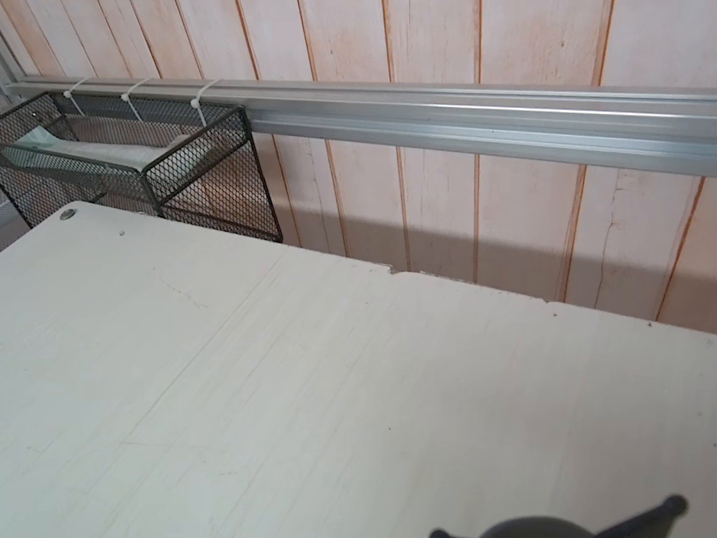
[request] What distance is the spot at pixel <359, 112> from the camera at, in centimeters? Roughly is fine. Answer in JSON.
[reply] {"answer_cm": 36}
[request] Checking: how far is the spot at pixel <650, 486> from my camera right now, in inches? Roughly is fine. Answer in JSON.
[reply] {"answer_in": 6}
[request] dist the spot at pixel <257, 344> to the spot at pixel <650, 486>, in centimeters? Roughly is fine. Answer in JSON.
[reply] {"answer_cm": 17}
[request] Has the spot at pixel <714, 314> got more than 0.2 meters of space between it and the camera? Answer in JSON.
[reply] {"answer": true}
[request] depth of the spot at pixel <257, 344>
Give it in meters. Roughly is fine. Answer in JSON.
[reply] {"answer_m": 0.23}
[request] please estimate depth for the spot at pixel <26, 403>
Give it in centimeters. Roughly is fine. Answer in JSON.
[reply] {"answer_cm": 23}
